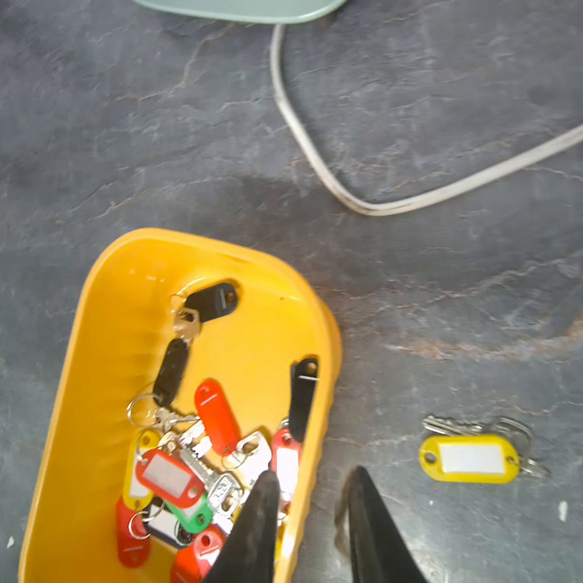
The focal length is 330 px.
Horizontal move in the image needed to bring the yellow key at (456, 458) to the red-tagged key at (214, 409): left.
Which way the yellow key at (456, 458) moves to reach the red key at (162, 472), left or right in the image: left.
